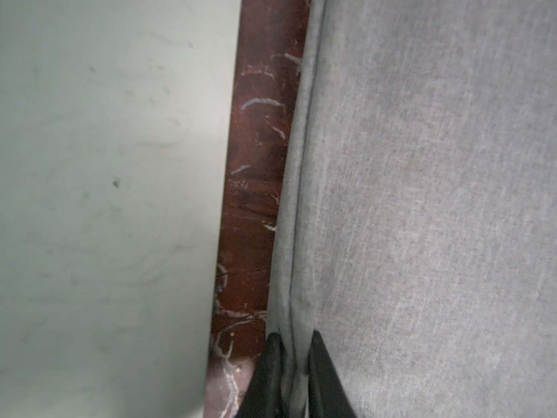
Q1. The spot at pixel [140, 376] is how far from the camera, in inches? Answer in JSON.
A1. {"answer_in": 3.6}

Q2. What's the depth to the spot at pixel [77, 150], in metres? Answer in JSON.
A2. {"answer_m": 0.076}

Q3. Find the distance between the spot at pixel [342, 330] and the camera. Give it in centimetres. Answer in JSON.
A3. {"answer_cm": 10.1}

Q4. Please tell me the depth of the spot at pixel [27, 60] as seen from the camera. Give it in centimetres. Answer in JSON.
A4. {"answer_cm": 7.1}

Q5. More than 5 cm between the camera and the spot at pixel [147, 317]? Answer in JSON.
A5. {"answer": true}

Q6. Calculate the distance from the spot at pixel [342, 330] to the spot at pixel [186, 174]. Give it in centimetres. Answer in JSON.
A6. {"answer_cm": 8.7}

